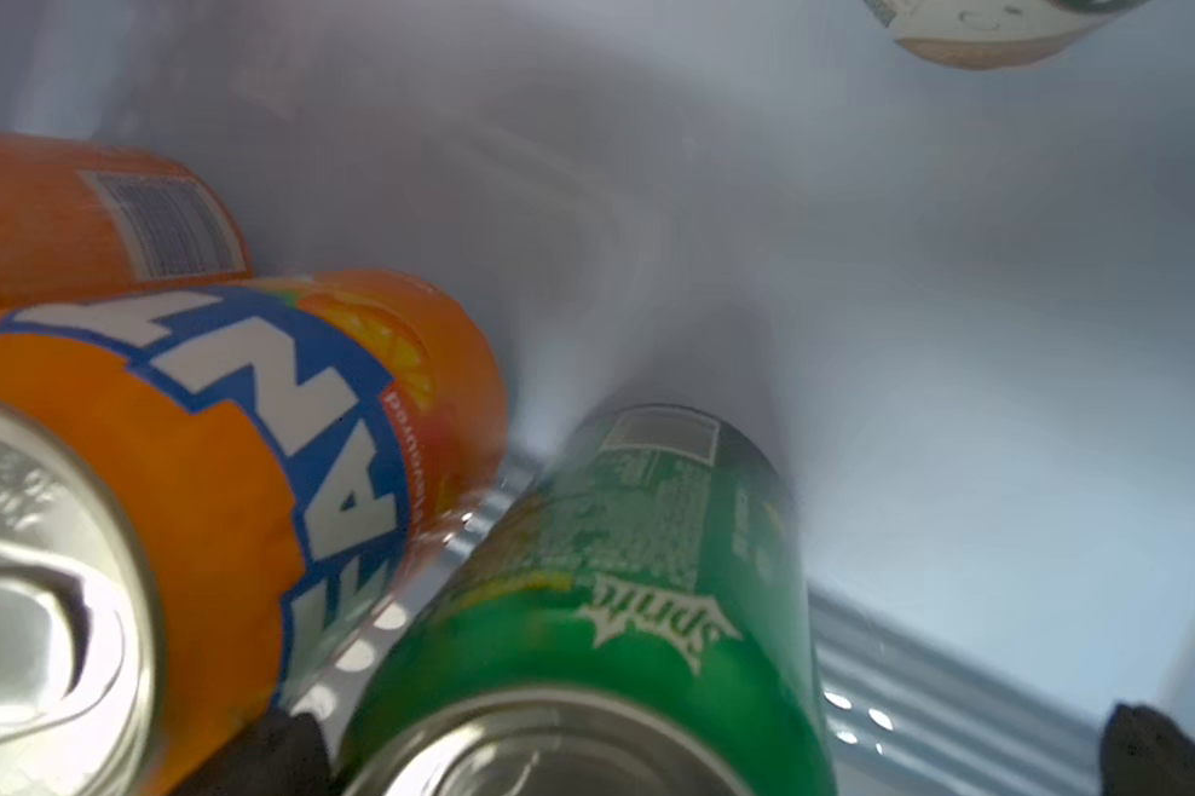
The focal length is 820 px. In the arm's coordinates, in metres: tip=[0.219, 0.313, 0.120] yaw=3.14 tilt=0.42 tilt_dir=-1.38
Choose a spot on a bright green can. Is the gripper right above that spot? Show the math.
Bright green can: at (586, 634)
Going straight down, the gripper lands at: (718, 751)
Gap right in the image ≈ -0.013 m
Gap up in the image ≈ 0.017 m
Image right, in the arm's axes = (cos(yaw), sin(yaw)) = (cos(3.14), sin(3.14)) = (-1.000, 0.002)
Image up, in the arm's axes = (-sin(yaw), cos(yaw)) = (-0.002, -1.000)
Move = gap right × image right + gap up × image up = -0.013 × (-1.000, 0.002) + 0.017 × (-0.002, -1.000) = (0.013, -0.017) m
Goal = tip + move = (0.219, 0.313) + (0.013, -0.017) = (0.232, 0.296) m
Distance to move = √(0.013² + (-0.017)²) = 0.021 m
Lined up (within 0.02 m)? 0.021 ≥ 0.02, so no
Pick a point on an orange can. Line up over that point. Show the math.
Orange can: at (133, 472)
Going straight down, the gripper lands at: (718, 751)
Gap right in the image ≈ -0.063 m
Gap up in the image ≈ 0.032 m
Image right, in the arm's axes = (cos(yaw), sin(yaw)) = (cos(3.14), sin(3.14)) = (-1.000, 0.002)
Image up, in the arm's axes = (-sin(yaw), cos(yaw)) = (-0.002, -1.000)
Move = gap right × image right + gap up × image up = -0.063 × (-1.000, 0.002) + 0.032 × (-0.002, -1.000) = (0.063, -0.032) m
Goal = tip + move = (0.219, 0.313) + (0.063, -0.032) = (0.282, 0.281) m
Distance to move = √(0.063² + (-0.032)²) = 0.071 m
Lined up before the move (within 0.02 m)? 0.071 ≥ 0.02, so no
